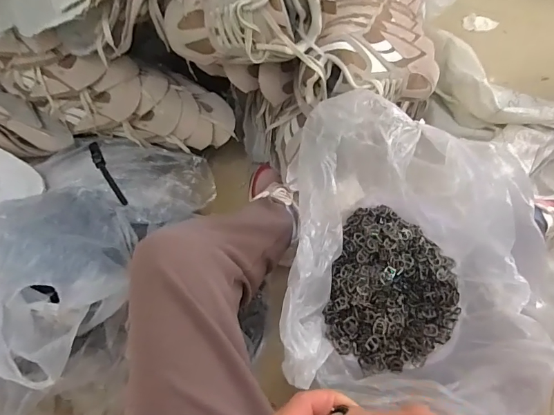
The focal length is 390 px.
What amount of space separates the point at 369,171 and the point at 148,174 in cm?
43.0

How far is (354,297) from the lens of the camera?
55.7 centimetres

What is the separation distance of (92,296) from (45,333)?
0.255 feet

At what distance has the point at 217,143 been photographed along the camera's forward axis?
0.84 metres

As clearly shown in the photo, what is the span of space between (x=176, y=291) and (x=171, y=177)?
42.3 centimetres

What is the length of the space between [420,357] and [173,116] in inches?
23.73

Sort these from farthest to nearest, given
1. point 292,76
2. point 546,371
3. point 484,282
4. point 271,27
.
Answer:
1. point 292,76
2. point 271,27
3. point 484,282
4. point 546,371

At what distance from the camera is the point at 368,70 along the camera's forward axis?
619mm

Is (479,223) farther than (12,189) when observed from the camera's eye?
No

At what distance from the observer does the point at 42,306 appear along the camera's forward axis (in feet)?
1.91

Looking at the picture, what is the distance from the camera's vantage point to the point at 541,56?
1067mm

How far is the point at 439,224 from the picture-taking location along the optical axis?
533 millimetres

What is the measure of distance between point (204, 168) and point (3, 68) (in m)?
0.37

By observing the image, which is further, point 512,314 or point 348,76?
point 348,76

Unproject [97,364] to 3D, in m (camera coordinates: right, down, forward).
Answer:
(-0.289, 0.260, 0.661)

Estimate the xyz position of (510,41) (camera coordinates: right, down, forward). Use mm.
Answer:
(665, -466, 1094)

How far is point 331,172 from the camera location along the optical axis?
53.0cm

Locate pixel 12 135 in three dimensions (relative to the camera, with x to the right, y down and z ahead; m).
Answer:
(-0.468, -0.124, 0.782)

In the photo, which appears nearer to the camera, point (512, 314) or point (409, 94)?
point (512, 314)

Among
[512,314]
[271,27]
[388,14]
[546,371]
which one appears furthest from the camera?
[388,14]

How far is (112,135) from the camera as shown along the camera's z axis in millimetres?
852

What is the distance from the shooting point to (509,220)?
46.1 centimetres

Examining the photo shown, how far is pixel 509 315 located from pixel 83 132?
0.80m
